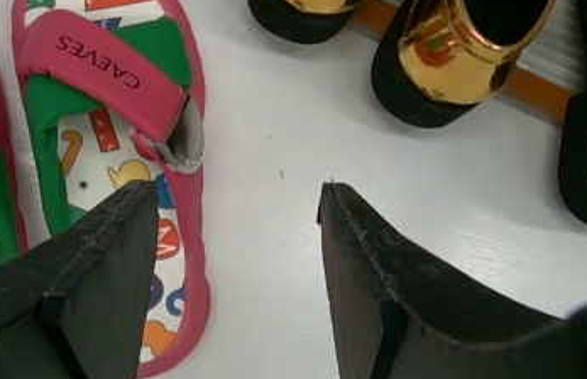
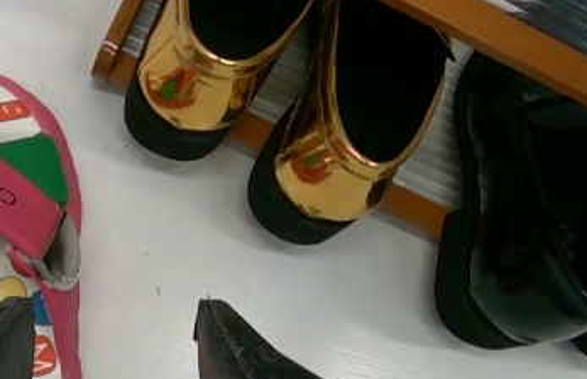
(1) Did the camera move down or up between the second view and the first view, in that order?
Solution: down
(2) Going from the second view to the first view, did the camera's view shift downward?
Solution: yes
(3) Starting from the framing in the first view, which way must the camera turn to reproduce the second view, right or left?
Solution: right
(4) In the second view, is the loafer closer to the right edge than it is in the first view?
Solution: no
